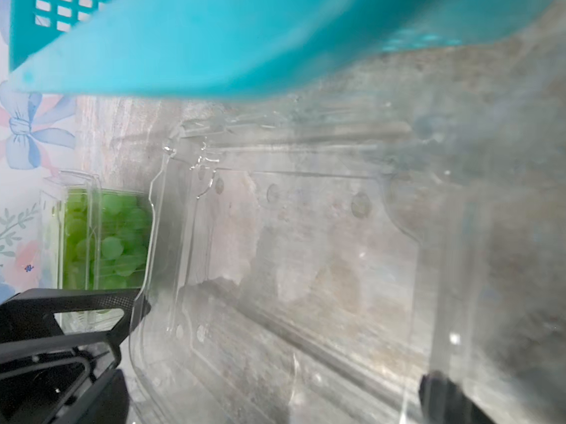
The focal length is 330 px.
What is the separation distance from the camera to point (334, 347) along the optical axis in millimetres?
156

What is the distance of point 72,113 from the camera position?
644mm

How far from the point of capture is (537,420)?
3.96 inches

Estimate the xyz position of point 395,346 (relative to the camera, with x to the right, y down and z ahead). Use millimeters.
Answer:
(44, 49, 134)

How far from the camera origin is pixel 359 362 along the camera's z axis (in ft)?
0.481

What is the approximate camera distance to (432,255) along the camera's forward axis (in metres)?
0.122

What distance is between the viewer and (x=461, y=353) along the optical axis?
11.6 centimetres

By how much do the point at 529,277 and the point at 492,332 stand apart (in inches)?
0.81

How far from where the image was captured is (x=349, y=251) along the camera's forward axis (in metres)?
0.149

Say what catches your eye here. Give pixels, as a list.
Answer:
- clear container (83, 180)

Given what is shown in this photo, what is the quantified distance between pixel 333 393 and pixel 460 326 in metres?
0.070

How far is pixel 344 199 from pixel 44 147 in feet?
2.221

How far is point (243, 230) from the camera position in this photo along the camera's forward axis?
20.7cm

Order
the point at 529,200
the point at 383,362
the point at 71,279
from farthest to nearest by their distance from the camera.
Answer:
the point at 71,279 > the point at 383,362 > the point at 529,200

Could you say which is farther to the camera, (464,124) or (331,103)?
(331,103)

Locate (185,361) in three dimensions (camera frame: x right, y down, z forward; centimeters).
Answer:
(-7.6, 10.9, 26.9)

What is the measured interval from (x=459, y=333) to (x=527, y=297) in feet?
0.081

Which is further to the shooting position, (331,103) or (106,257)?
(106,257)
